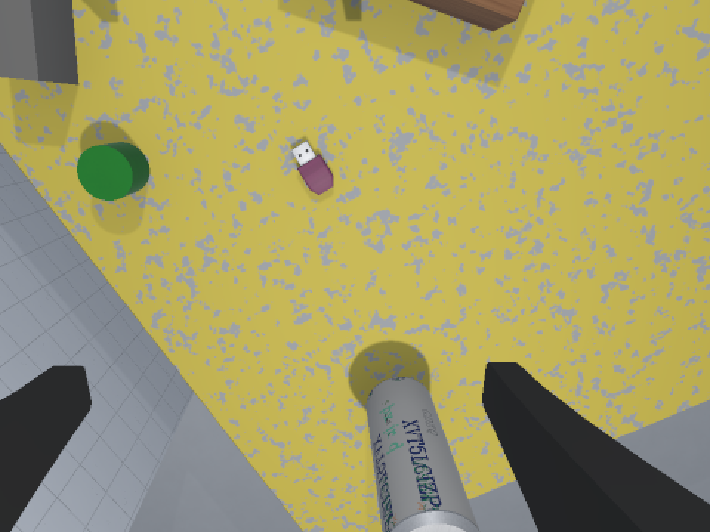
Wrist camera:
distance from the point at <407, 315> to the can at <414, 463> (inches) = 4.3
the block at <28, 39> range from camera (inches) = 9.1
the cylinder at <113, 170> camera distance (inches) = 10.6
lens-to-can at <414, 463> distance (inches) = 10.7
nearer of the USB stick at <312, 169> and the point at <407, 315> = USB stick at <312, 169>
